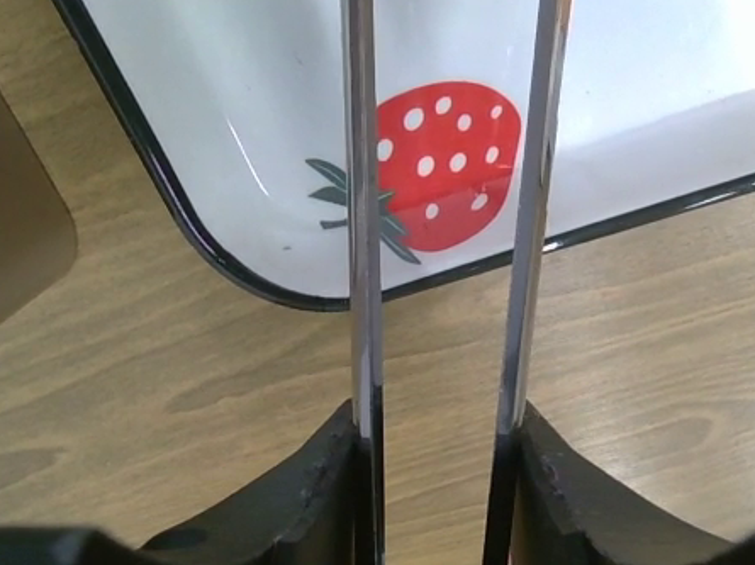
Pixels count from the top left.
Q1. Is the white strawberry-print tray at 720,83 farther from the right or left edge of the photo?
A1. Left.

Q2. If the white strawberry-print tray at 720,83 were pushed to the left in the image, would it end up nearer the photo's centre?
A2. Yes.

